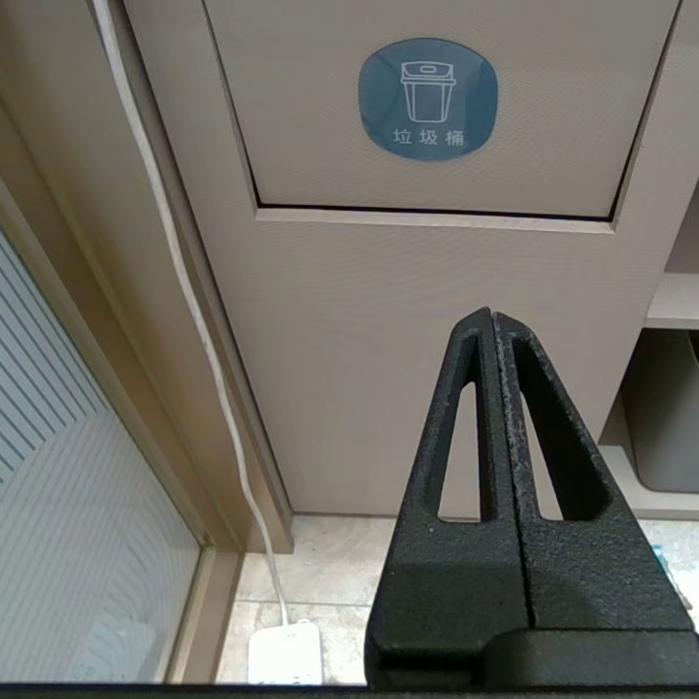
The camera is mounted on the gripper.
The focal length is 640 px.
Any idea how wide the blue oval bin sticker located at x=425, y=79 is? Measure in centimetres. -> roughly 10 cm
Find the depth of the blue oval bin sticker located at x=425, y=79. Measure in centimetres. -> roughly 44 cm
